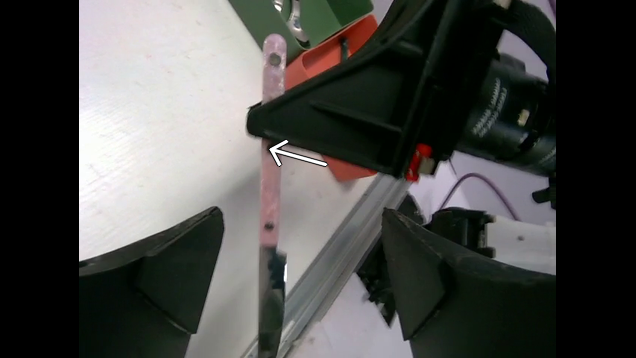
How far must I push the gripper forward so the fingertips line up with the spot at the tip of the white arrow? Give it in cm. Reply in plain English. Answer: 3.0 cm from the fingertips.
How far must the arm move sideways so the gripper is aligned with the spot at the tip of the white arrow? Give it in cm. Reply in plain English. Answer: 1.6 cm to the left or so.
